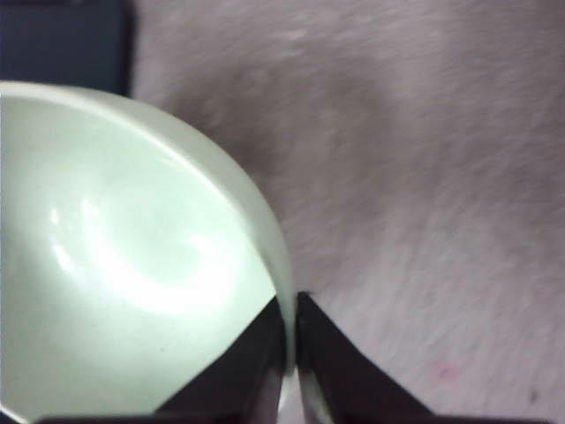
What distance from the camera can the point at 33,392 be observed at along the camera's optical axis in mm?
136

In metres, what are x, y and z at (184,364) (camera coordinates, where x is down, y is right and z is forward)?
(0.058, -0.040, 0.152)

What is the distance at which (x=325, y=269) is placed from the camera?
0.642ft

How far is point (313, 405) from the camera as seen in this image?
8.9 centimetres

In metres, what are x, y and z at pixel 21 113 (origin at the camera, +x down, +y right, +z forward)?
(-0.029, -0.080, 0.120)

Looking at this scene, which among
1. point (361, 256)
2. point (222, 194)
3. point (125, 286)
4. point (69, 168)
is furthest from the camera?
point (361, 256)

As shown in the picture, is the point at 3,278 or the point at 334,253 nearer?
the point at 3,278

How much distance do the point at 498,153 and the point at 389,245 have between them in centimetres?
6.2

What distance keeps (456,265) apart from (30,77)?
25.6 cm

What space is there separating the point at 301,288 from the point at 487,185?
0.323ft

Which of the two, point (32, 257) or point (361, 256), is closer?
point (32, 257)

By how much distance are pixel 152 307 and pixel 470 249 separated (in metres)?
0.139

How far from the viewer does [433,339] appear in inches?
7.24

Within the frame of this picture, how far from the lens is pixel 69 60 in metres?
0.228

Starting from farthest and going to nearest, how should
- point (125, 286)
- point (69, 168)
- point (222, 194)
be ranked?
1. point (125, 286)
2. point (69, 168)
3. point (222, 194)

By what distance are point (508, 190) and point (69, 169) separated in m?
0.178

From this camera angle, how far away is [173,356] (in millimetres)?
154

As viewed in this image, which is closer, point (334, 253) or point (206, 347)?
point (206, 347)

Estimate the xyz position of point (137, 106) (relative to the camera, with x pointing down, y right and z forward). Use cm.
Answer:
(-2.7, -3.9, 10.3)

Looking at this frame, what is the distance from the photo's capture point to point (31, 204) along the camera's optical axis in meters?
0.143

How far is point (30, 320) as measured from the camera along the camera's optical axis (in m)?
0.147

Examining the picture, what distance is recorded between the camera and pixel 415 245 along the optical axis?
18.6cm

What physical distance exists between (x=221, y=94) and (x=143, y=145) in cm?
8.6
